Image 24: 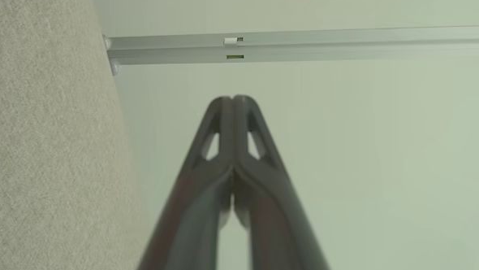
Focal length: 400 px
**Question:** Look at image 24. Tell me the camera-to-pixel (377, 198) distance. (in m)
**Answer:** Around 1.009 meters

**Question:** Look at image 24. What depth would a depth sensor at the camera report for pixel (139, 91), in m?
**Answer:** Around 0.808 meters

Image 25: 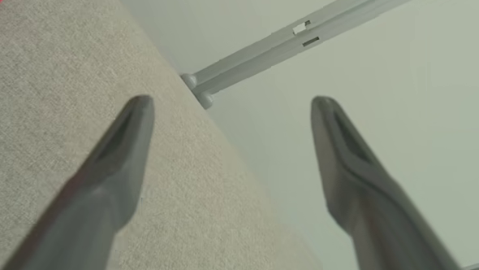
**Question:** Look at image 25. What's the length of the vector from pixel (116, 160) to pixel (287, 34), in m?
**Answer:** Around 0.680 meters

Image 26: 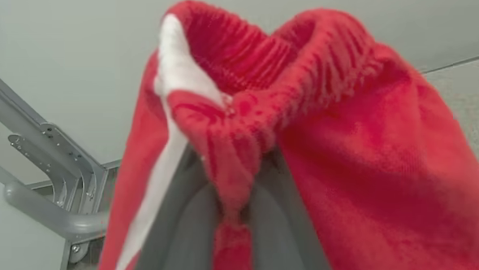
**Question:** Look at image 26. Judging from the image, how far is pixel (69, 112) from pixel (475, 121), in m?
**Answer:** Around 0.619 meters

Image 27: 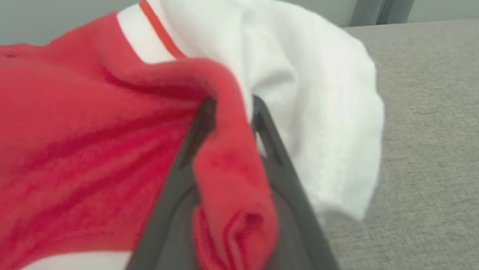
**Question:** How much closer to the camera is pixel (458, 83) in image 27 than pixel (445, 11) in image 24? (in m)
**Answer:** 0.427 meters

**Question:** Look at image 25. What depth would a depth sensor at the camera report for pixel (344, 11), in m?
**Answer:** Around 0.701 meters

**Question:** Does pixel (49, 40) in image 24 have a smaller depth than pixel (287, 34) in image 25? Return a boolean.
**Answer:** True

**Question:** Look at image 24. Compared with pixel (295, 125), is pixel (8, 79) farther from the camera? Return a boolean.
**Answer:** False

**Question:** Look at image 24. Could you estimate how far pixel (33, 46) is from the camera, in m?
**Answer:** Around 0.236 meters

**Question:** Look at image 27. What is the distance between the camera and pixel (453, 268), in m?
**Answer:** Around 0.179 meters

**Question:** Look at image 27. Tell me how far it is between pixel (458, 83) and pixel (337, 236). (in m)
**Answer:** Around 0.137 meters

